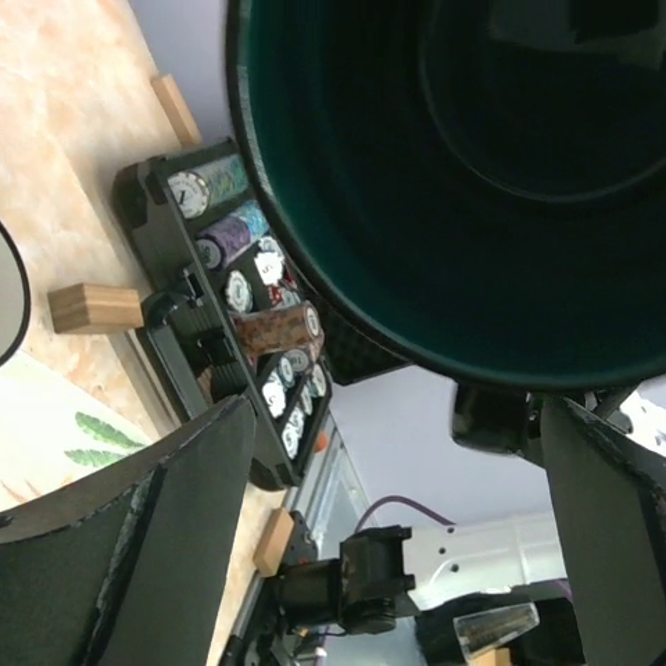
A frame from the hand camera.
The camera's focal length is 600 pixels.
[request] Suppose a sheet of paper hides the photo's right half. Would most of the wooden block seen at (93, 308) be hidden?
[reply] no
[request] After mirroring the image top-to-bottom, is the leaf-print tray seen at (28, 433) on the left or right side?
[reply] left
